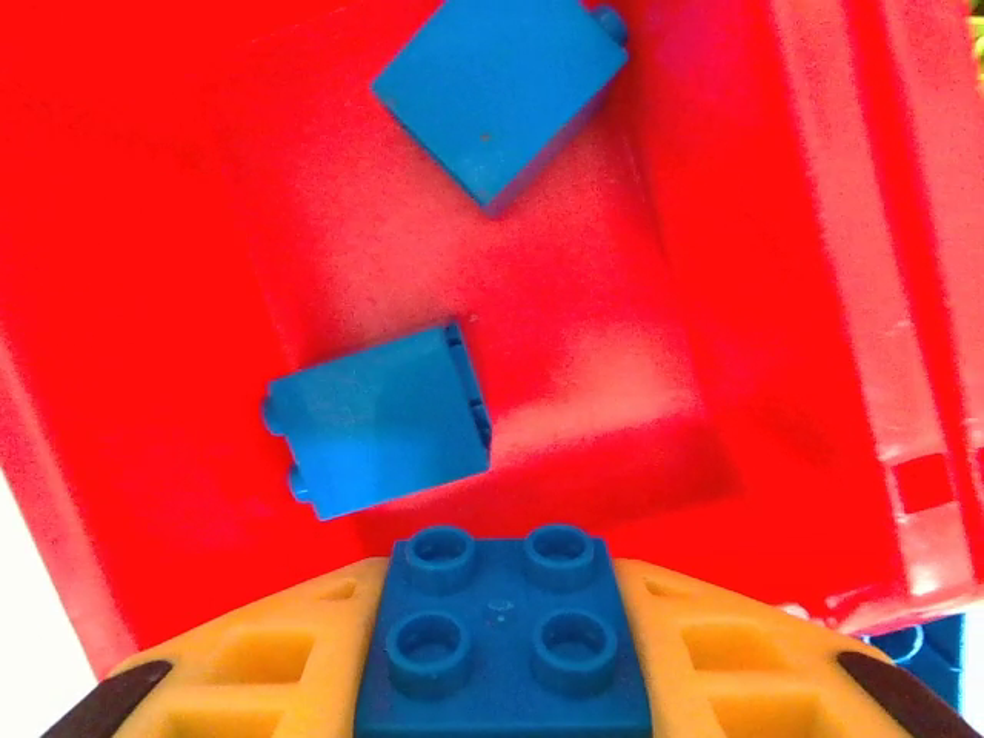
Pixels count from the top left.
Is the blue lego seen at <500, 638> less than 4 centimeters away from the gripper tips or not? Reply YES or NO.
YES.

